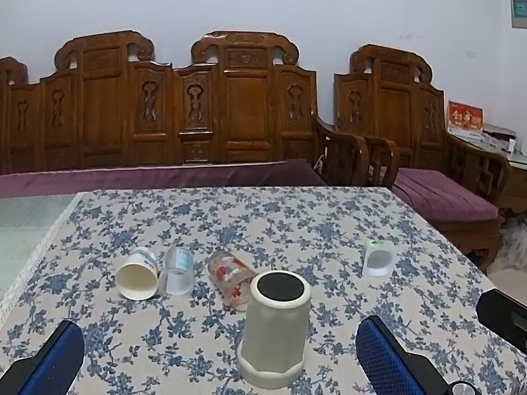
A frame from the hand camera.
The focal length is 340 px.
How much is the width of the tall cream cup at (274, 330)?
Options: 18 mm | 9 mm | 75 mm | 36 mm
75 mm
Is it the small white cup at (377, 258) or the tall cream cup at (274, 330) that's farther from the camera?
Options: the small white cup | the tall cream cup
the small white cup
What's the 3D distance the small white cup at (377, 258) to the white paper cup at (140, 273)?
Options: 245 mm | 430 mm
430 mm
